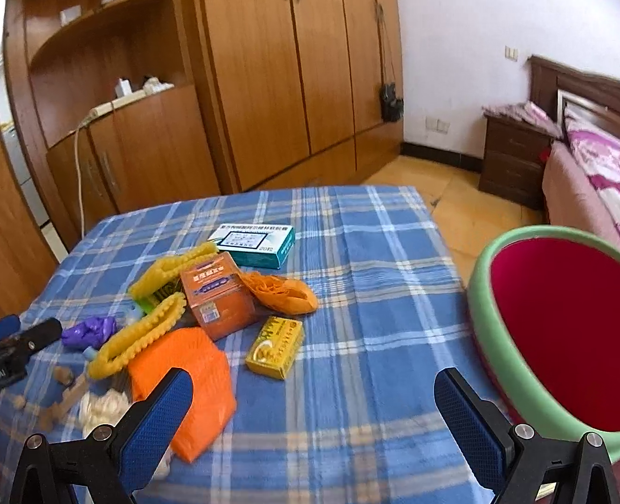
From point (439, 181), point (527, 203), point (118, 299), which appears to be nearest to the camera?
point (118, 299)

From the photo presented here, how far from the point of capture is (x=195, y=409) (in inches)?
5.50

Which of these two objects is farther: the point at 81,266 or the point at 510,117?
the point at 510,117

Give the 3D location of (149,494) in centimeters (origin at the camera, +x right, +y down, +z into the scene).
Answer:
(-10.4, 14.7, 11.1)

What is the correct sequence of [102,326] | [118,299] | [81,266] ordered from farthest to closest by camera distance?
[81,266], [118,299], [102,326]

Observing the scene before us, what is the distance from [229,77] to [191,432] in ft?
2.954

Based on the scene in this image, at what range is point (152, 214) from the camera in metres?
0.425

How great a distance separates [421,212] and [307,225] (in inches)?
5.58

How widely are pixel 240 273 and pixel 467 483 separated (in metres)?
0.205

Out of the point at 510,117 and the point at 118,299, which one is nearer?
the point at 118,299

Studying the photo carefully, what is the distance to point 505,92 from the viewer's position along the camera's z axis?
1365mm

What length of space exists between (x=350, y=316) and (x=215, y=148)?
0.810 metres

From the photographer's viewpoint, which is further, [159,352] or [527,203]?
[527,203]

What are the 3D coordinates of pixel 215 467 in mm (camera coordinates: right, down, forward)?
(-59, 127, 130)

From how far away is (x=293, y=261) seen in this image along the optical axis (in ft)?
0.923

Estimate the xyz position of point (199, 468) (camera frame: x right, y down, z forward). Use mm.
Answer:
(-69, 129, 129)

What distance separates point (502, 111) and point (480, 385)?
5.925ft

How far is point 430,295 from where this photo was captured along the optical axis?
0.224m

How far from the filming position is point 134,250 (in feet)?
1.126

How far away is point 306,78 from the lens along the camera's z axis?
100.2cm

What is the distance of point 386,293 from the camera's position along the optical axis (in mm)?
232

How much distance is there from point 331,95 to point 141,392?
131.5 cm

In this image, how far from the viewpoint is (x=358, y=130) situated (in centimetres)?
144.1
